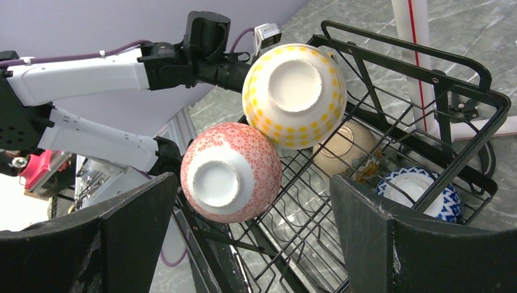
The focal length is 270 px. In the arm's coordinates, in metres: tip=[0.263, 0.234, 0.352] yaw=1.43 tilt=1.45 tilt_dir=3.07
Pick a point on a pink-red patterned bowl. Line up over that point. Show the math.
Pink-red patterned bowl: at (230, 165)
Where the gripper would land: (378, 261)
Offset right in the picture ≈ -0.067 m
Offset up in the picture ≈ 0.055 m
Picture right, in the arm's axes = (cos(yaw), sin(yaw)) = (cos(1.43), sin(1.43)) = (0.140, 0.990)
Picture up, in the arm's axes = (-sin(yaw), cos(yaw)) = (-0.990, 0.140)
Move = offset right × picture right + offset up × picture up = -0.067 × (0.140, 0.990) + 0.055 × (-0.990, 0.140) = (-0.064, -0.059) m
Goal = tip + move = (0.263, 0.234) + (-0.064, -0.059) = (0.199, 0.175) m
Length of the move = √((-0.064)² + (-0.059)²) = 0.087 m
Lined up before the move (within 0.02 m)? 0.087 ≥ 0.02, so no
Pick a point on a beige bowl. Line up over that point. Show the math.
Beige bowl: at (345, 149)
Where the gripper would land: (378, 261)
Offset right in the picture ≈ 0.002 m
Offset up in the picture ≈ 0.149 m
Picture right, in the arm's axes = (cos(yaw), sin(yaw)) = (cos(1.43), sin(1.43)) = (0.140, 0.990)
Picture up, in the arm's axes = (-sin(yaw), cos(yaw)) = (-0.990, 0.140)
Move = offset right × picture right + offset up × picture up = 0.002 × (0.140, 0.990) + 0.149 × (-0.990, 0.140) = (-0.147, 0.023) m
Goal = tip + move = (0.263, 0.234) + (-0.147, 0.023) = (0.116, 0.257) m
Length of the move = √((-0.147)² + 0.023²) = 0.149 m
Lined up before the move (within 0.02 m)? 0.149 ≥ 0.02, so no
